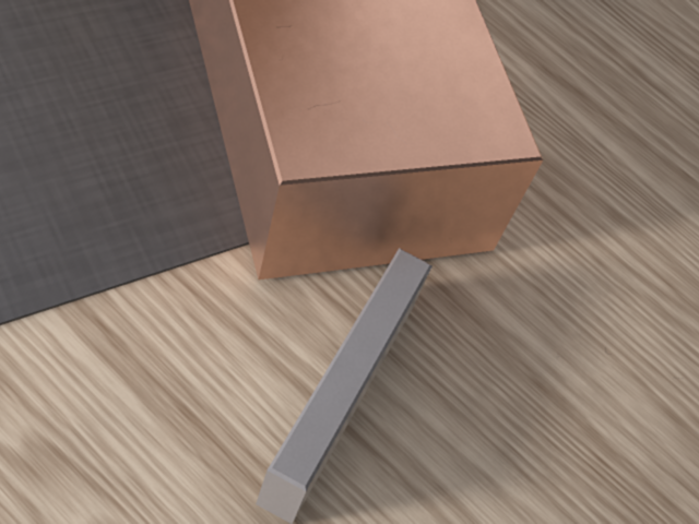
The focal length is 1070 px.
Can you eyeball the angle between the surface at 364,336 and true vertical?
Roughly 90°.
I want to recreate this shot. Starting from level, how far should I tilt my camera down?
Roughly 56°.
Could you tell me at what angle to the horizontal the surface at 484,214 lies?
Roughly 90°.
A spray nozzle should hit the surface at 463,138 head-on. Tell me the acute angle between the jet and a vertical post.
Roughly 0°.
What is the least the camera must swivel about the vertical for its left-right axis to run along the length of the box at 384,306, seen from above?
Roughly 63°.
